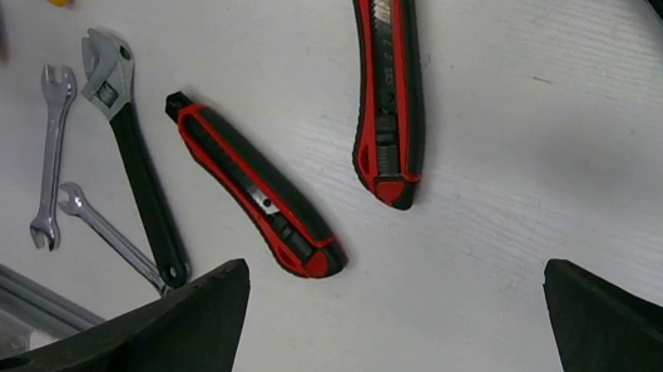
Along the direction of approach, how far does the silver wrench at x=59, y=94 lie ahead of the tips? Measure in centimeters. ~22.3 centimeters
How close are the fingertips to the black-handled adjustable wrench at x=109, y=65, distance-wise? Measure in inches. ~11.6 inches
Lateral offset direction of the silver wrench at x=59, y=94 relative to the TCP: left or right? Left
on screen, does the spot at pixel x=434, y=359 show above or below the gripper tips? Below
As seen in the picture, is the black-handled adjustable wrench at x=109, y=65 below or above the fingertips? Above
